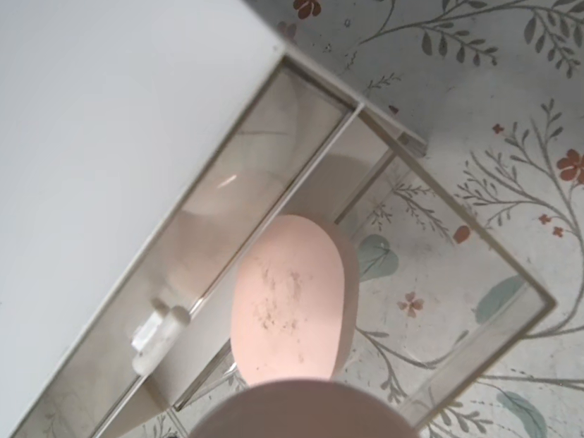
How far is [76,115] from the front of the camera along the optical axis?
0.104 meters

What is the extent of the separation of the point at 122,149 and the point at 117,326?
0.040 metres

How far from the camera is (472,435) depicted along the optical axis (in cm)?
20.7

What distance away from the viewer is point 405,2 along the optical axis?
0.707ft

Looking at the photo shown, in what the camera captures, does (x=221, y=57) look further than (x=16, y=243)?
No

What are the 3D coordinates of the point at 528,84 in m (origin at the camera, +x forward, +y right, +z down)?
(0.194, 0.100, -0.053)

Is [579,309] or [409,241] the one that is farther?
[409,241]

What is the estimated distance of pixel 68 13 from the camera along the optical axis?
0.105 meters

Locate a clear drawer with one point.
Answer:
(476, 362)

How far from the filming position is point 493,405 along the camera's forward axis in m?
0.203

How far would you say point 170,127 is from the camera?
0.305 feet

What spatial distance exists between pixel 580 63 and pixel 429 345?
0.128 m

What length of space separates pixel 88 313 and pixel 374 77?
16.6 cm

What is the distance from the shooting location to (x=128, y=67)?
0.097 m

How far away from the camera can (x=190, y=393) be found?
0.213 metres

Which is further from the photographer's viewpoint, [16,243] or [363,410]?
[16,243]

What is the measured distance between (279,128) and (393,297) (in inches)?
5.19

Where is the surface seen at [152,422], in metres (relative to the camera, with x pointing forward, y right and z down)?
(0.284, -0.080, 0.110)
